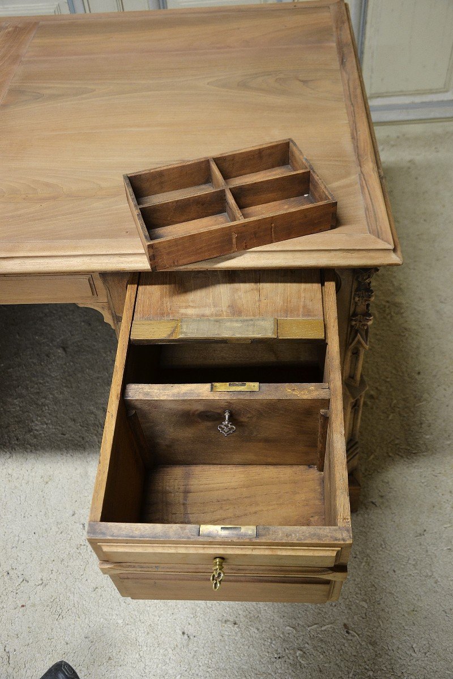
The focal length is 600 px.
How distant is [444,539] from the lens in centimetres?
134

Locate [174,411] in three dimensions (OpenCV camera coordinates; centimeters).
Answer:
(-9, 12, 102)

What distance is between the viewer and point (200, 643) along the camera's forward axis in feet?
4.04

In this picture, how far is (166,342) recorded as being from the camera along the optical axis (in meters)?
1.04

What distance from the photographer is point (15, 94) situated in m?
1.44

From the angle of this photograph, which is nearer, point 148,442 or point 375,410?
point 148,442

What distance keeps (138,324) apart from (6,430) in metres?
0.78

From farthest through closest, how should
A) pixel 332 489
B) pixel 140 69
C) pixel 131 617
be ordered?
pixel 140 69
pixel 131 617
pixel 332 489

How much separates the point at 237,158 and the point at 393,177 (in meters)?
1.26

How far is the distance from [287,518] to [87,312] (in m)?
1.12

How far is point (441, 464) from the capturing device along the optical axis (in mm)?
1478

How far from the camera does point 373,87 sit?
2.43 meters

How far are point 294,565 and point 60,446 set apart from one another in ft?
2.97

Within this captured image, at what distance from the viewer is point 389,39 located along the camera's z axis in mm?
2312

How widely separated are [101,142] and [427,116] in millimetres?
1686

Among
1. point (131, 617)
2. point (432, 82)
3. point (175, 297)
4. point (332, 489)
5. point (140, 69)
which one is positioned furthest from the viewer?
point (432, 82)

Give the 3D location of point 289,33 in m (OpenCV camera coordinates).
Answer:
(0.16, -0.80, 1.57)

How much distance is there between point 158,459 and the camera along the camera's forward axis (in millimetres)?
1153

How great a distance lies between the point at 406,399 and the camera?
162 centimetres

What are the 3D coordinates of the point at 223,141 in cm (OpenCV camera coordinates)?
(-1, -42, 127)

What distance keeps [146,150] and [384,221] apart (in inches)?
20.7

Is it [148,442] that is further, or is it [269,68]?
[269,68]

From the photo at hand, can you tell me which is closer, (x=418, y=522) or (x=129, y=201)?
(x=129, y=201)
